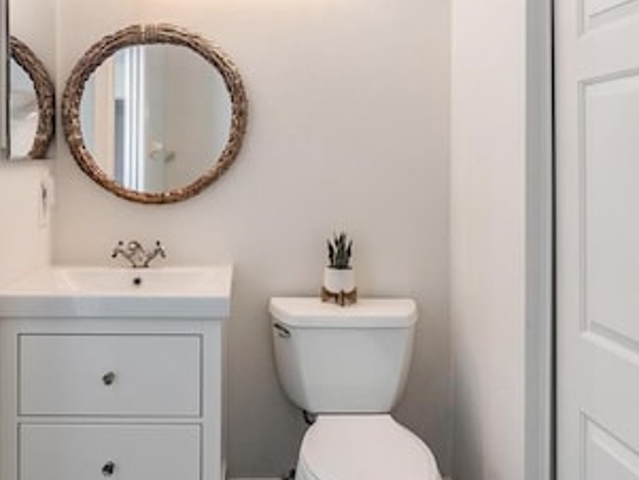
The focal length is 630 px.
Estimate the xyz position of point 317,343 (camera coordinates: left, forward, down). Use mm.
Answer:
(17, 2078, 323)

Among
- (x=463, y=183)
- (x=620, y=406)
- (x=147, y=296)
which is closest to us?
(x=620, y=406)

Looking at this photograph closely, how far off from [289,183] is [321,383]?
0.69 metres

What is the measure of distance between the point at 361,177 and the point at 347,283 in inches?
15.5

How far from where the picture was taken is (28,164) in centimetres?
189

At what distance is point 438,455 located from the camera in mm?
2440

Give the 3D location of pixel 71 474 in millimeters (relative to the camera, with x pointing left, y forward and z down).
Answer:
(679, 1712, 629)

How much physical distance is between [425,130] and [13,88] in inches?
54.8

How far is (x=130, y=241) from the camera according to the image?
2228 millimetres

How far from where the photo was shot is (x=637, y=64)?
128cm

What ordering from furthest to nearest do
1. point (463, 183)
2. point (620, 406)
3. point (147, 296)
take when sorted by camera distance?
point (463, 183)
point (147, 296)
point (620, 406)

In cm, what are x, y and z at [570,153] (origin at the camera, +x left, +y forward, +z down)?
(-59, 156, -21)

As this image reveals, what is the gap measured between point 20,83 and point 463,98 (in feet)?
4.66

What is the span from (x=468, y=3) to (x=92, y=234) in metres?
1.52

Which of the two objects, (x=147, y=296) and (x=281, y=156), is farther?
(x=281, y=156)

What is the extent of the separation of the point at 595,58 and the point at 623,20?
0.38ft

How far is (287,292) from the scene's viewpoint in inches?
90.7

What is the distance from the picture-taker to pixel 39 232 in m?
2.01

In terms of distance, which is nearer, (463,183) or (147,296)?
(147,296)

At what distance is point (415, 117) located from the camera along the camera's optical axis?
229 centimetres

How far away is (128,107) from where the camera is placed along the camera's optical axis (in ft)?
7.07

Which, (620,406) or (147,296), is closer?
(620,406)

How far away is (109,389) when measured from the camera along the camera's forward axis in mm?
1698
